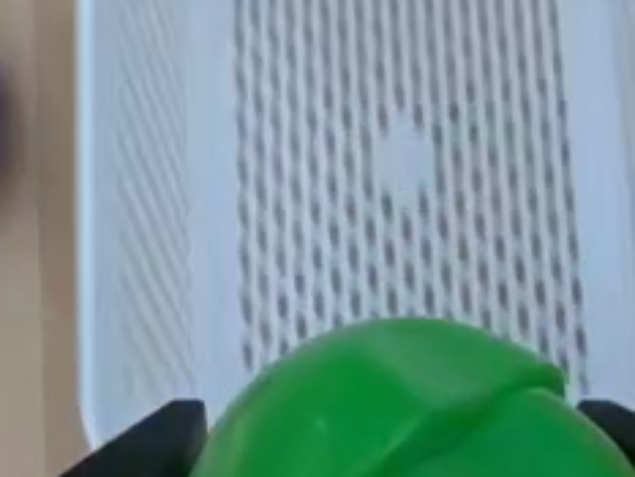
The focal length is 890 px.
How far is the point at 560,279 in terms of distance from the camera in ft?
0.82

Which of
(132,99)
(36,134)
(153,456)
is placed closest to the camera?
(153,456)

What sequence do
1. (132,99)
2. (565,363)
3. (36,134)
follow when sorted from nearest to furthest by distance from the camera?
(132,99) < (565,363) < (36,134)

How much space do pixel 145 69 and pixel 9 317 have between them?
0.09 m

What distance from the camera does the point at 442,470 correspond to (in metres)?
0.07

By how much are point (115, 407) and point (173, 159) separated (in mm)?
88

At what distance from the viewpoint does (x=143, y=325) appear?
0.20 m

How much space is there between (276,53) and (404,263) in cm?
7.2

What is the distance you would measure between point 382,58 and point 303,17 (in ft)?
0.09

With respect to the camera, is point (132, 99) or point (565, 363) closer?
point (132, 99)

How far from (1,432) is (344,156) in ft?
0.42

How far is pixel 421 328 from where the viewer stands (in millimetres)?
85

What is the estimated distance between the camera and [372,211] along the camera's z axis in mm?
258

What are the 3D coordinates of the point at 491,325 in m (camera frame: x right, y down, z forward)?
(0.049, 0.025, 0.249)

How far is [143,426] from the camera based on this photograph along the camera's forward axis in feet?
0.32

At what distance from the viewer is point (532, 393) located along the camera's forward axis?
7.9 cm

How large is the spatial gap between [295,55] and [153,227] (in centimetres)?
7.7

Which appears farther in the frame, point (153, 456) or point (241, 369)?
point (241, 369)

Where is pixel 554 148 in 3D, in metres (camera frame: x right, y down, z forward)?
(0.068, -0.026, 0.256)

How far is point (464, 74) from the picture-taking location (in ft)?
0.86

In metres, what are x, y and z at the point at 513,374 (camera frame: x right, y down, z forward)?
(0.018, 0.012, 0.079)

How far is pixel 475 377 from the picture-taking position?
77 millimetres

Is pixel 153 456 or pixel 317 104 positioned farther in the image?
pixel 317 104
